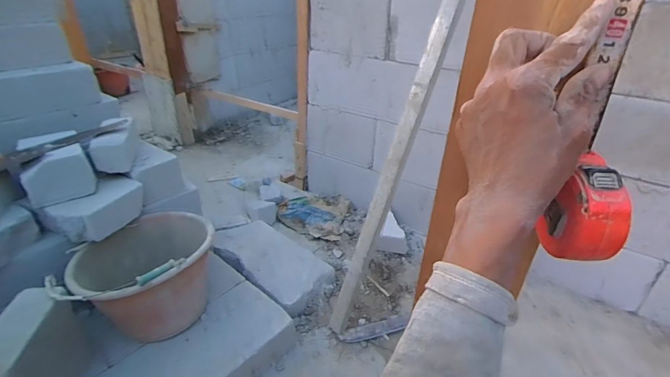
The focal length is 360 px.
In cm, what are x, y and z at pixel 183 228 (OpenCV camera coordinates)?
(-39.5, 10.5, 93.6)

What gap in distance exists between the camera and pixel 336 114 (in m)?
1.392

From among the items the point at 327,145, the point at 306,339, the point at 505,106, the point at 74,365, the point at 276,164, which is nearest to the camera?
the point at 505,106

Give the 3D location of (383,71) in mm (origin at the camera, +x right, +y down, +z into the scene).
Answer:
(163, -396, 1221)

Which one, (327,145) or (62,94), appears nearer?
(62,94)

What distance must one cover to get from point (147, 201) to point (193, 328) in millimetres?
338

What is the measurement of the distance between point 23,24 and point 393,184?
104.7cm

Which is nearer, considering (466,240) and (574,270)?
(466,240)

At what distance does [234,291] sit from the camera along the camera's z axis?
96.6 cm

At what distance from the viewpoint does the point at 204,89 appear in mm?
2095

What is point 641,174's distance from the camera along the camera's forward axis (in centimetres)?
94.1

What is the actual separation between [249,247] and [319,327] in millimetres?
392

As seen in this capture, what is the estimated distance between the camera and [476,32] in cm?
29.8

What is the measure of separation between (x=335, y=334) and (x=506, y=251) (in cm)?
81.8

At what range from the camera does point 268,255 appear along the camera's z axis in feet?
3.821

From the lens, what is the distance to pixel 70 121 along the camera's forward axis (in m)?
0.959

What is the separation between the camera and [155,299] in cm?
74.0

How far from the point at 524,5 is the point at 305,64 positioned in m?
1.190

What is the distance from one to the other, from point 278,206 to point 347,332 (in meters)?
0.669

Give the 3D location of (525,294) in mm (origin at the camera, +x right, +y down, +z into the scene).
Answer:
(626, 348, 1182)

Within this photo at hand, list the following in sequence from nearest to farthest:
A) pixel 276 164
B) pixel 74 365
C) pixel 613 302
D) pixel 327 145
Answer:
pixel 74 365 < pixel 613 302 < pixel 327 145 < pixel 276 164

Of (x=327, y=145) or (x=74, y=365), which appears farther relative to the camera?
(x=327, y=145)

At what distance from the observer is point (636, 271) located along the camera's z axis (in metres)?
1.048
